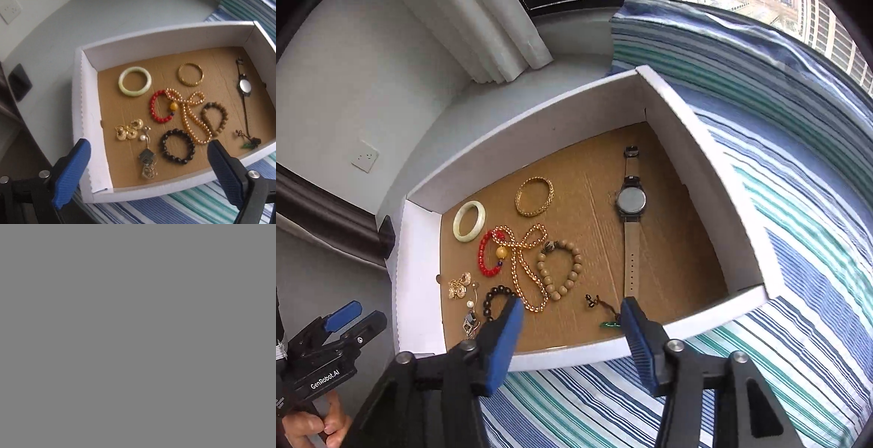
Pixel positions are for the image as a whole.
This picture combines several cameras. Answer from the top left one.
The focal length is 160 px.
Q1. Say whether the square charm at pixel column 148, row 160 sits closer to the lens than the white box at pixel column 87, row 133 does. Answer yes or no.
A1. no

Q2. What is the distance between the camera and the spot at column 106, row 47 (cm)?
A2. approx. 31.2cm

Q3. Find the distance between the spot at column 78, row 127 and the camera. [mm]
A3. approx. 240mm

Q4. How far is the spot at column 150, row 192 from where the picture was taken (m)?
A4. approx. 0.199m

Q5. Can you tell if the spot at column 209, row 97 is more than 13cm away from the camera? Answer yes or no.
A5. yes

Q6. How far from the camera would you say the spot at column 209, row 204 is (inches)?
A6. approx. 10.2in

